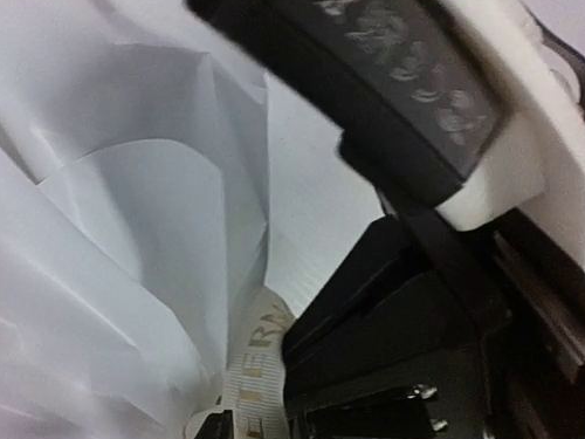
Prompt: Tell me if the ribbon at column 256, row 400 is beyond 1.7 in from the camera. (Y/N)
Response: Y

Prompt: Please compute the straight-line distance between the ribbon at column 256, row 400 and pixel column 405, row 184. Report lengths in inches. Number only.
Response: 3.0

Prompt: Tell me how far into the scene pixel column 411, row 230 sits, measured from the camera. Report lengths in inches. Number only.
Response: 4.0

Prompt: Order pixel column 71, row 398 and pixel column 405, row 184 by distance to the camera: which is closest?
Response: pixel column 405, row 184

Prompt: So how far is pixel column 146, row 319 from pixel column 297, row 424 (inches)? Number only.
Response: 2.0

Prompt: Please identify which of pixel column 298, row 210 and pixel column 146, row 319 is nearest the camera.
Response: pixel column 146, row 319

